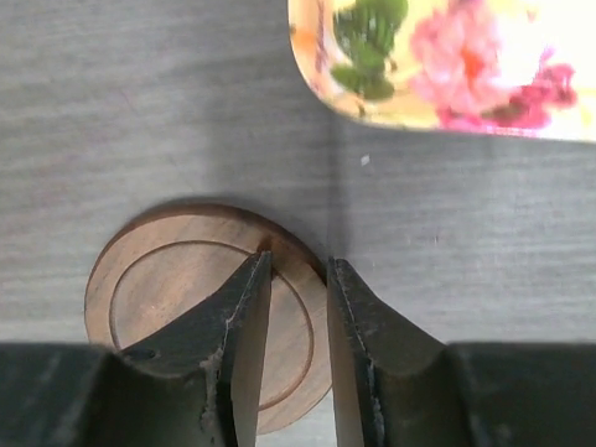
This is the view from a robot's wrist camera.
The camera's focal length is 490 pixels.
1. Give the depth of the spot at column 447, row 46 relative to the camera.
Approx. 12.3 cm.
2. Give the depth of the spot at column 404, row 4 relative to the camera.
Approx. 12.0 cm.
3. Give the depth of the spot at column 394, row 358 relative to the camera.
Approx. 7.5 cm.
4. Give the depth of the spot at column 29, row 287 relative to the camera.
Approx. 17.2 cm.
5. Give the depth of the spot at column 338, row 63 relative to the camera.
Approx. 12.6 cm.
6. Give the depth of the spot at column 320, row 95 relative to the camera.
Approx. 11.7 cm.
